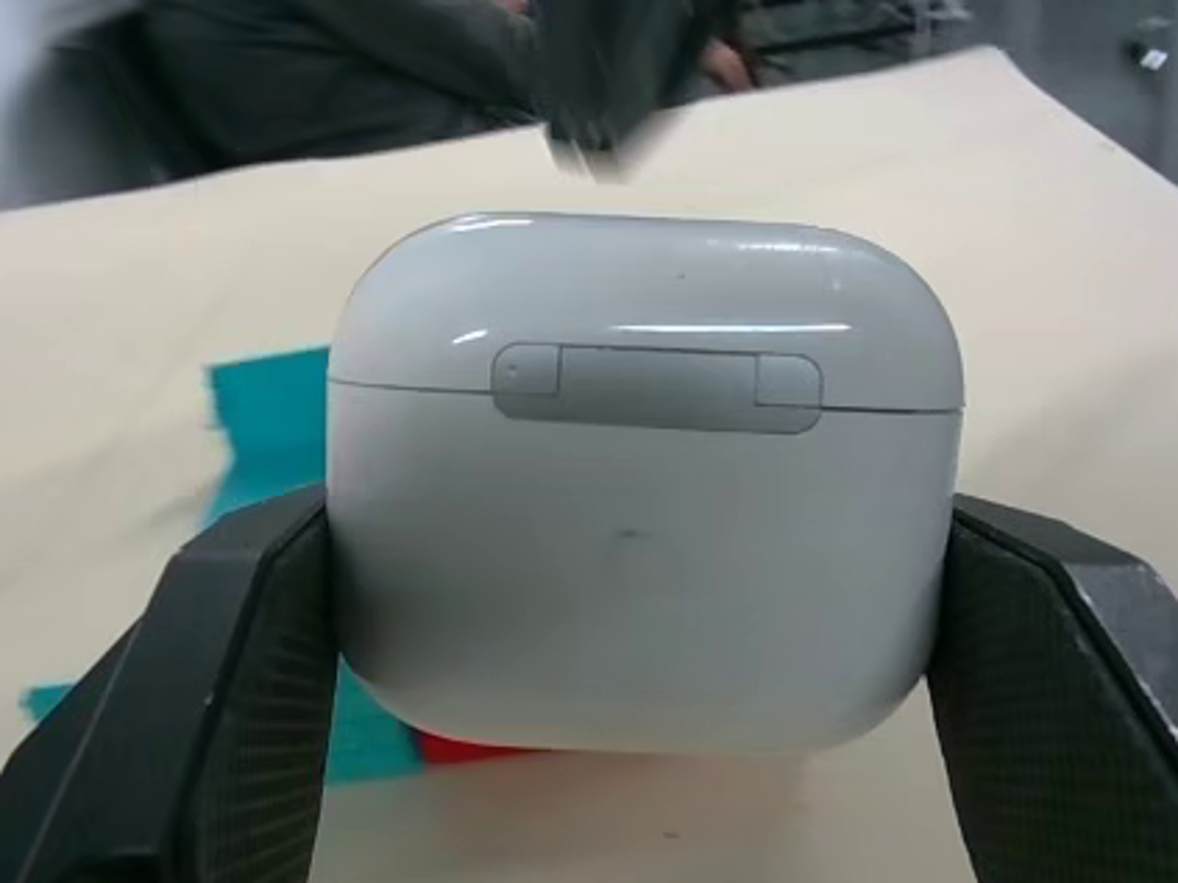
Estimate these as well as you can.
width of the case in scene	52 mm.
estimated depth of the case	87 mm.
